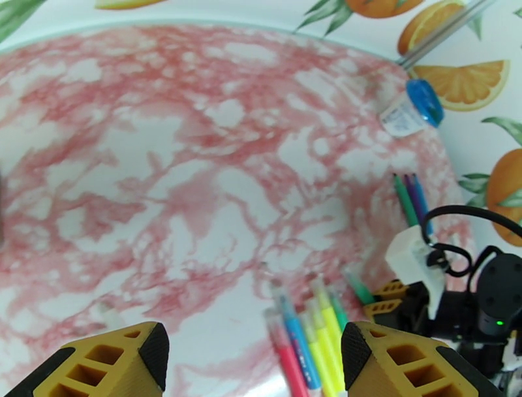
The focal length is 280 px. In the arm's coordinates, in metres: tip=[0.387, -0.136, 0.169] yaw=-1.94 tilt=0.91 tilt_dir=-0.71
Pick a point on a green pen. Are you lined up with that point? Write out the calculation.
Green pen: pixel (401, 189)
Where the gripper would land if it went straight down: (184, 315)
Offset right in the image: about 0.330 m
Offset up in the image: about 0.178 m
Image right, in the arm's axes = (cos(yaw), sin(yaw)) = (cos(-1.94), sin(-1.94)) = (-0.361, -0.933)
Image up, in the arm's axes = (-sin(yaw), cos(yaw)) = (0.933, -0.361)
Move = offset right * image right + offset up * image up = 0.330 * (-0.361, -0.933) + 0.178 * (0.933, -0.361) = (0.047, -0.372) m
Goal = tip + move = (0.387, -0.136) + (0.047, -0.372) = (0.434, -0.508) m
Distance to move = sqrt(0.047^2 + (-0.372)^2) = 0.375 m
Lined up (within 0.02 m)? 0.375 >= 0.02, so no
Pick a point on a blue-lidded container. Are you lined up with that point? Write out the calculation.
Blue-lidded container: pixel (415, 110)
Where the gripper would land if it went straight down: (184, 315)
Offset right in the image: about 0.322 m
Offset up in the image: about 0.290 m
Image right, in the arm's axes = (cos(yaw), sin(yaw)) = (cos(-1.94), sin(-1.94)) = (-0.361, -0.933)
Image up, in the arm's axes = (-sin(yaw), cos(yaw)) = (0.933, -0.361)
Move = offset right * image right + offset up * image up = 0.322 * (-0.361, -0.933) + 0.290 * (0.933, -0.361) = (0.154, -0.405) m
Goal = tip + move = (0.387, -0.136) + (0.154, -0.405) = (0.541, -0.541) m
Distance to move = sqrt(0.154^2 + (-0.405)^2) = 0.433 m
Lined up (within 0.02 m)? 0.433 >= 0.02, so no
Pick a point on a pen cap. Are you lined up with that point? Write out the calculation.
Pen cap: pixel (274, 318)
Where the gripper would land if it went straight down: (184, 315)
Offset right in the image: about 0.091 m
Offset up in the image: about -0.003 m
Image right, in the arm's axes = (cos(yaw), sin(yaw)) = (cos(-1.94), sin(-1.94)) = (-0.361, -0.933)
Image up, in the arm's axes = (-sin(yaw), cos(yaw)) = (0.933, -0.361)
Move = offset right * image right + offset up * image up = 0.091 * (-0.361, -0.933) + (-0.003) * (0.933, -0.361) = (-0.036, -0.084) m
Goal = tip + move = (0.387, -0.136) + (-0.036, -0.084) = (0.351, -0.220) m
Distance to move = sqrt((-0.036)^2 + (-0.084)^2) = 0.091 m
Lined up (within 0.02 m)? 0.091 >= 0.02, so no
